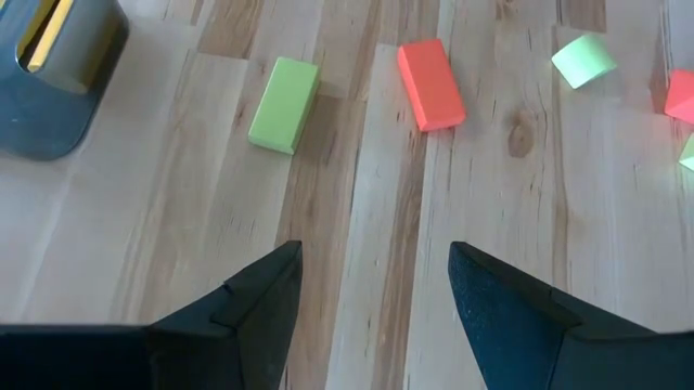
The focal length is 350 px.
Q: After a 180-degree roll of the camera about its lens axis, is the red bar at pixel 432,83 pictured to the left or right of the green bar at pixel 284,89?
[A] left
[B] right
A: [A] left
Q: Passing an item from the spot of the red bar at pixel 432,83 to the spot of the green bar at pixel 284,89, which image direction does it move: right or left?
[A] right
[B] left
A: [B] left
